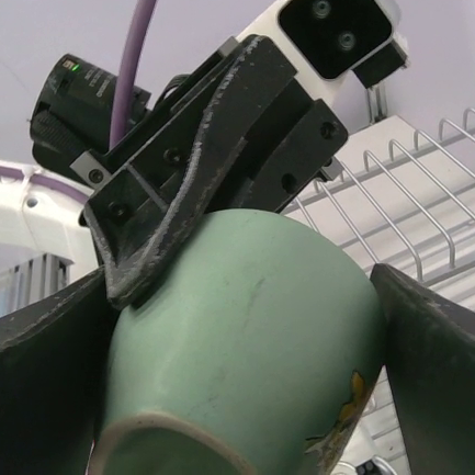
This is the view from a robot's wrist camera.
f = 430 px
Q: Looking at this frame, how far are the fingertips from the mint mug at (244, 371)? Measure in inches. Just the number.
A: 2.4
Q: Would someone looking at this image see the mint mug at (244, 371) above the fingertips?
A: no
